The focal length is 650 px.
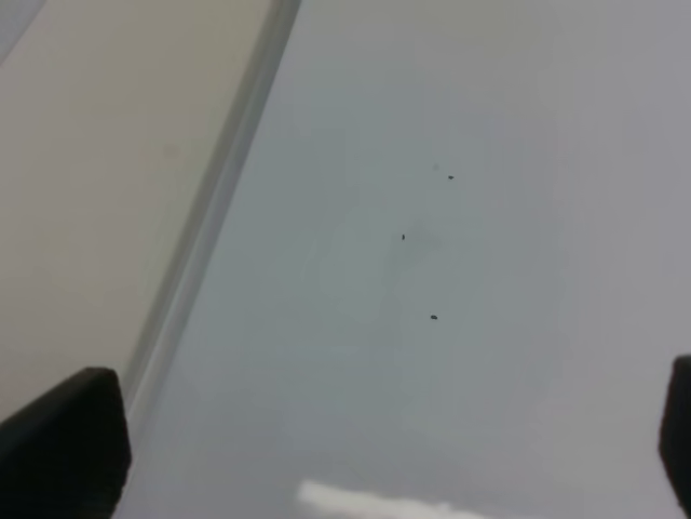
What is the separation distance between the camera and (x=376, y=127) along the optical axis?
0.478 meters

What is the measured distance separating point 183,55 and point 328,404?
309 mm

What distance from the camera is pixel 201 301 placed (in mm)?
393

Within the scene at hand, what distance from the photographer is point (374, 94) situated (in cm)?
49.4

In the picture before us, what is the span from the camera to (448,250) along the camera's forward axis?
424 mm

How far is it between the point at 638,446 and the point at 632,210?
0.523ft

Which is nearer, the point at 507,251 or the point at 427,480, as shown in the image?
the point at 427,480

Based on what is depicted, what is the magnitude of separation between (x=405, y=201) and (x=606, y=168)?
0.465ft

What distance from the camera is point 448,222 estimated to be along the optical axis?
1.430ft

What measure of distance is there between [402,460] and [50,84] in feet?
1.227

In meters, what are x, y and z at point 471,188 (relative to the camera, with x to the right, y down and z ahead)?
(0.087, -0.046, 0.450)

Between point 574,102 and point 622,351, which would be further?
point 574,102

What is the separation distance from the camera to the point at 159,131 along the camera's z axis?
0.473 meters

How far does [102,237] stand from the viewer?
0.416m

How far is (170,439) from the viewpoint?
33.9 centimetres

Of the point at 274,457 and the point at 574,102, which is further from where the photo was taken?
the point at 574,102

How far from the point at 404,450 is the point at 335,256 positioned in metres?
0.130

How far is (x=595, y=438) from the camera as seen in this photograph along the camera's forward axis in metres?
0.357

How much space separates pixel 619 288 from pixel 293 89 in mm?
270

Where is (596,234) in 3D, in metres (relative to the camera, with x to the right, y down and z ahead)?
(0.164, -0.014, 0.430)

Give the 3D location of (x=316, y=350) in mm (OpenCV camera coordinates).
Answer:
(-16, 55, 378)
